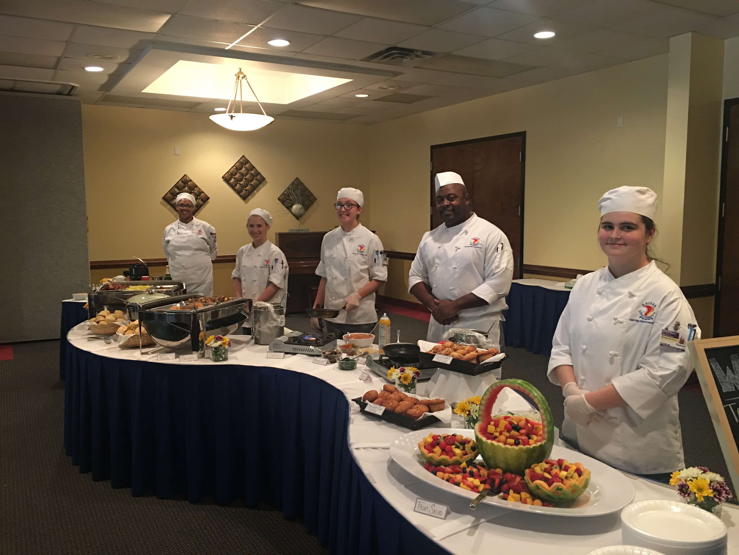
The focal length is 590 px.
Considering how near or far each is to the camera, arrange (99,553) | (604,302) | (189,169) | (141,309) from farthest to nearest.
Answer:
(189,169), (141,309), (99,553), (604,302)

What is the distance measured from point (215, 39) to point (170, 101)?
2.69m

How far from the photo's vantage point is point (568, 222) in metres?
6.04

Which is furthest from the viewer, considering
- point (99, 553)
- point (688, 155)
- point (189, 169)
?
point (189, 169)

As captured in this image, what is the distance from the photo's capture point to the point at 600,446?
176 cm

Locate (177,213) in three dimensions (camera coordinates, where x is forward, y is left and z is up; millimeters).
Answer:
(7676, 2510, 835)

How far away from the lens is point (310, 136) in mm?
8688

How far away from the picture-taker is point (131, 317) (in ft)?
9.81

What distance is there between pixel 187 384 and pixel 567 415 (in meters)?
1.74

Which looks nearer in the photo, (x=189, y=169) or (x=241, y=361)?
(x=241, y=361)

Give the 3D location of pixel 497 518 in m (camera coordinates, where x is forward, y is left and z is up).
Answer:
(1.32, -0.29, -0.54)

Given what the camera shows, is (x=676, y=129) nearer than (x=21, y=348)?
Yes

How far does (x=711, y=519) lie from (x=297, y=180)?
7907mm

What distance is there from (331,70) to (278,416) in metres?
3.64

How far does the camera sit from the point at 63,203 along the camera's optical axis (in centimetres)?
651

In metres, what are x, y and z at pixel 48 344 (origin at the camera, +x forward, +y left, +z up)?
(6.44, 3.52, -0.74)

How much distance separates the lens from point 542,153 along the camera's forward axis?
6.28 meters

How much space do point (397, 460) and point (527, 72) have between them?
5043mm

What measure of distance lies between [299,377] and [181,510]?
2.96 feet

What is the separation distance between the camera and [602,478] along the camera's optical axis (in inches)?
55.4

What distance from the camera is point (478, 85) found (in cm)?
626

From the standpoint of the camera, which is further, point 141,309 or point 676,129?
point 676,129

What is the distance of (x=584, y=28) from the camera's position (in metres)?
4.29
